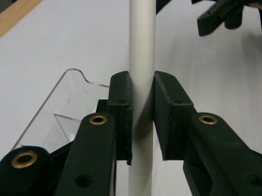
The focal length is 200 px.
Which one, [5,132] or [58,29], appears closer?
[5,132]

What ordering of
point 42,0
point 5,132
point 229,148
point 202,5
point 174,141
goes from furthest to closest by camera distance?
point 42,0
point 202,5
point 5,132
point 174,141
point 229,148

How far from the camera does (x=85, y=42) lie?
0.40 metres

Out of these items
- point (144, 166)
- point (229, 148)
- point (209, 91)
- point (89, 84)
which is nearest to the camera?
point (229, 148)

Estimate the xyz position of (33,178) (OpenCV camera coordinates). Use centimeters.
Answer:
(-2.6, 2.1, 5.3)

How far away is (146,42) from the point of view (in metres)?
0.09

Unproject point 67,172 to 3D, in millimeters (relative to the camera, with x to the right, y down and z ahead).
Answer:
(-16, 20, 52)

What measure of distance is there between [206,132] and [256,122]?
0.26 m

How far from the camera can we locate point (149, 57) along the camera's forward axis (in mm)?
93

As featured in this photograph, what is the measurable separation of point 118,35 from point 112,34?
0.01 metres

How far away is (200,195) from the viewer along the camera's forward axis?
0.07 m

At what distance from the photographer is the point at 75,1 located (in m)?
0.50

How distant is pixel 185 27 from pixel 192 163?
15.26 inches

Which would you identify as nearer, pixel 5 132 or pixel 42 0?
pixel 5 132

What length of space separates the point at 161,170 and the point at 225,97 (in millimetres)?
149

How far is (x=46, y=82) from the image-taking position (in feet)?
1.09

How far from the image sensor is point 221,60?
0.35 metres

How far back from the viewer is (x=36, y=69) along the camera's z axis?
351 millimetres

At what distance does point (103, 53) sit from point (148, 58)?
296mm

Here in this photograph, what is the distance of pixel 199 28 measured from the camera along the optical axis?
0.661ft

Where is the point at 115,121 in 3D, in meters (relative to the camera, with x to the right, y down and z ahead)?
(-0.006, 0.009, 0.075)

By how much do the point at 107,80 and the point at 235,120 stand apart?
0.20 meters

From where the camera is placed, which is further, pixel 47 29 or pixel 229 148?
pixel 47 29
